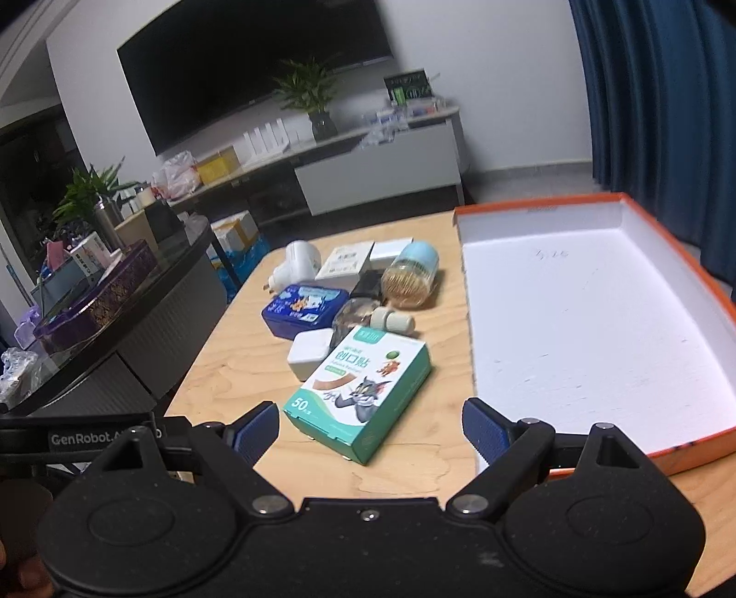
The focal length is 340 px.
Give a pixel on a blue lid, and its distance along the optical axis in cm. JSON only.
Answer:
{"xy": [419, 254], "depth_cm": 34.5}

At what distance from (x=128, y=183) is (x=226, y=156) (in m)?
0.849

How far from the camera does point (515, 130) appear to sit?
4.512 ft

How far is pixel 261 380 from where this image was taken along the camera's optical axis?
1.072ft

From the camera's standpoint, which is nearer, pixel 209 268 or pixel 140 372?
pixel 140 372

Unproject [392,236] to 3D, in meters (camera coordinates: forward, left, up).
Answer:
(0.494, -0.031, 0.127)

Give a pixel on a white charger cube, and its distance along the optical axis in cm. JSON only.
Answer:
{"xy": [310, 354], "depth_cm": 29.2}

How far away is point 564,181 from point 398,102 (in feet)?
2.918

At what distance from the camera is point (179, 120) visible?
1.385 m

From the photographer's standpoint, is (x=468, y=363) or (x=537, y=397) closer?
(x=537, y=397)

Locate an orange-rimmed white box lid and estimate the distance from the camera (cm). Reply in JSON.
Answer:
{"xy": [598, 322], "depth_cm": 25.2}

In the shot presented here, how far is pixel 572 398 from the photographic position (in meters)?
0.211

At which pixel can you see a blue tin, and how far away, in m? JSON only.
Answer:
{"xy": [303, 310], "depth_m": 0.331}

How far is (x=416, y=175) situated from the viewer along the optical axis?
116.5 centimetres

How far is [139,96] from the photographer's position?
1.257 m

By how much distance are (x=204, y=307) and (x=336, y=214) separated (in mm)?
1155

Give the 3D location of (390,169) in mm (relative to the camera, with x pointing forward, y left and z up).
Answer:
(1158, -70, 557)

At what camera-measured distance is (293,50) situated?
1166 mm

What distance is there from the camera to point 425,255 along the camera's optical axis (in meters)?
0.345

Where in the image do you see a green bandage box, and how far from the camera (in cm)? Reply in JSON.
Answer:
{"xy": [361, 391], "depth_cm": 22.7}

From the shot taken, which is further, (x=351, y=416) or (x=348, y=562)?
(x=351, y=416)

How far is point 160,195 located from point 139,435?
1838 mm
